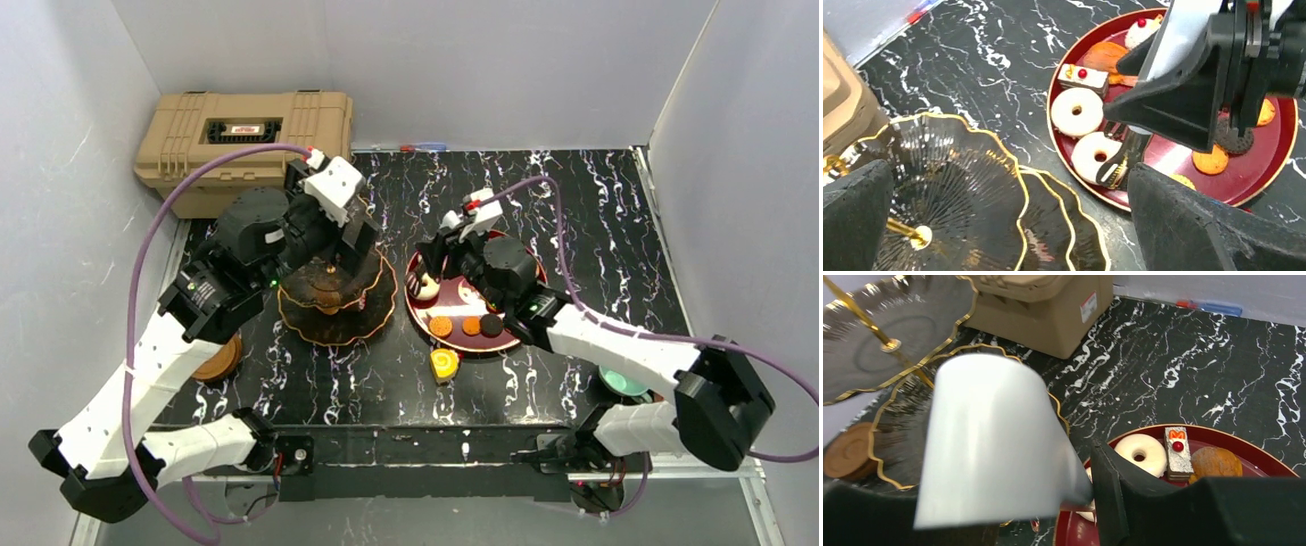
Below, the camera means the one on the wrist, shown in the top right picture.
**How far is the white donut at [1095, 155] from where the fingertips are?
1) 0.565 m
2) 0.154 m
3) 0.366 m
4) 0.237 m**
3

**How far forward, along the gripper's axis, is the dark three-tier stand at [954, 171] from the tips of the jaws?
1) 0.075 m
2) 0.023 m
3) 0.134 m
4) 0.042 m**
1

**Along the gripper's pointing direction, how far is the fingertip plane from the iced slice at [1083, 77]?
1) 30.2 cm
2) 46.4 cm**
1

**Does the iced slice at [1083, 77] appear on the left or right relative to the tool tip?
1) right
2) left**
1

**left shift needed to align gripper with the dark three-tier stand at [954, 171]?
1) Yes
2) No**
1

